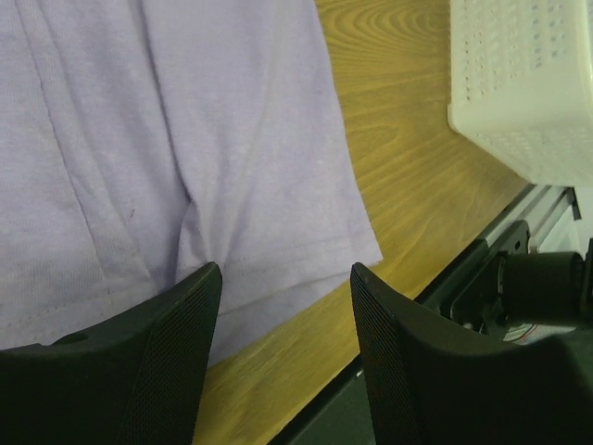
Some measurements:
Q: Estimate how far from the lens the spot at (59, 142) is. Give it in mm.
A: Roughly 122 mm.
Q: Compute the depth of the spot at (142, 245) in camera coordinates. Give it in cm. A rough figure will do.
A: Its depth is about 14 cm.
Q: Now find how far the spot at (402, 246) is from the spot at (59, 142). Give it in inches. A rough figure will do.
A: It comes to 8 in.
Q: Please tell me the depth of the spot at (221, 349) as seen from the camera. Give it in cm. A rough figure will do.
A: About 15 cm from the camera.
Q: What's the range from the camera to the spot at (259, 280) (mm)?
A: 170 mm, roughly.
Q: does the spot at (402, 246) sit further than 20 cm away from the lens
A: yes
